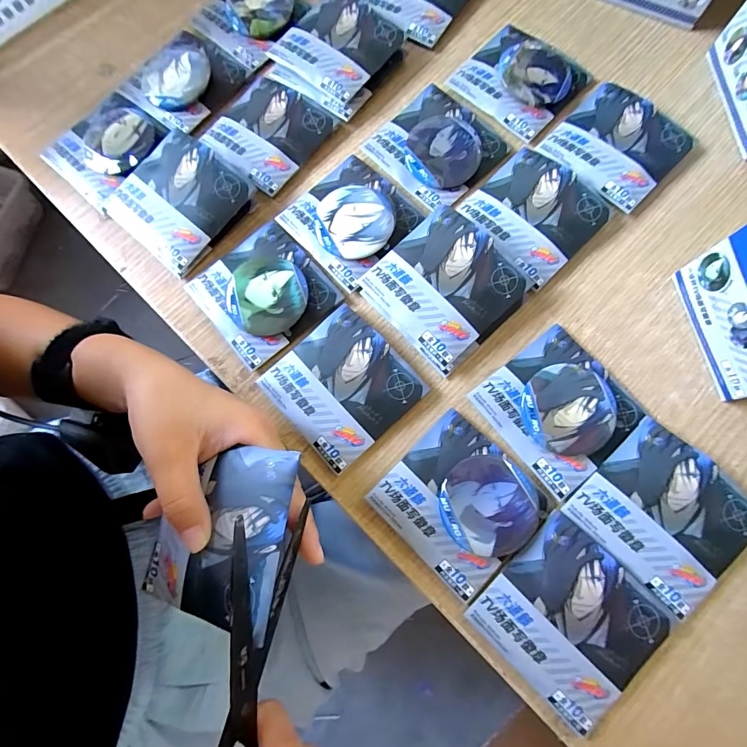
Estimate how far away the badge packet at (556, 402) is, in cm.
24.4
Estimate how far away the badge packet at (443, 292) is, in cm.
25.8
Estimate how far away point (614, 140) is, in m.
0.28
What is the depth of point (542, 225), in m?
0.27
